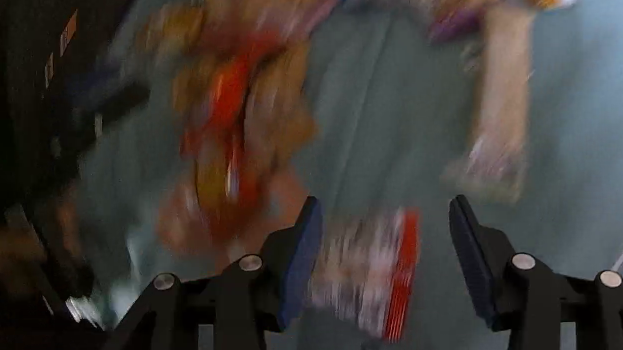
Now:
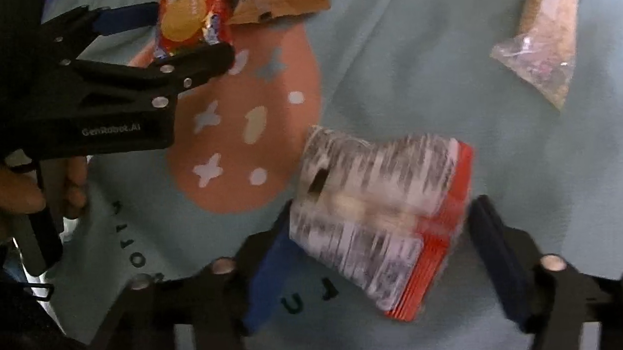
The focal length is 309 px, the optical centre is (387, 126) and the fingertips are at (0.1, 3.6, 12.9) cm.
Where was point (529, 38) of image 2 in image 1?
[477, 147]
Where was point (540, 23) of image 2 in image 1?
[486, 129]
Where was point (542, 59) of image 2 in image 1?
[491, 163]
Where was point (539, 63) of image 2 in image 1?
[489, 167]
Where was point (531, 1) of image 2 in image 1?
[478, 102]
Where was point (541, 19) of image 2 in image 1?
[486, 126]
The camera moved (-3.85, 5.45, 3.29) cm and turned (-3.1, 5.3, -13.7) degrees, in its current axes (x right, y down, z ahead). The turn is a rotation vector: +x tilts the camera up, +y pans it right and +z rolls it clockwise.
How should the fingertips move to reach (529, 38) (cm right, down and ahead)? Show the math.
Same point in image 1: (477, 147)
Lens distortion: too large to triangulate
Depth by eye ≈ 12.7 cm
Right of the camera ≈ 6.5 cm
Down from the camera ≈ -4.0 cm
From the fingertips = (right, down, depth) − fingertips = (6.5, -4.0, 12.7) − (0.1, 3.6, 12.9) = (6.4, -7.6, -0.2) cm
Is that point where the fingertips would close? no
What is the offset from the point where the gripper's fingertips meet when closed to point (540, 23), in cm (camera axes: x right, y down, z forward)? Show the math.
Same point in image 1: (486, 129)
Lens distortion: too large to triangulate
Depth by eye ≈ 12.6 cm
Right of the camera ≈ 7.2 cm
Down from the camera ≈ -4.8 cm
From the fingertips = (right, down, depth) − fingertips = (7.2, -4.8, 12.6) − (0.1, 3.6, 12.9) = (7.1, -8.4, -0.3) cm
Is that point where the fingertips would close? no
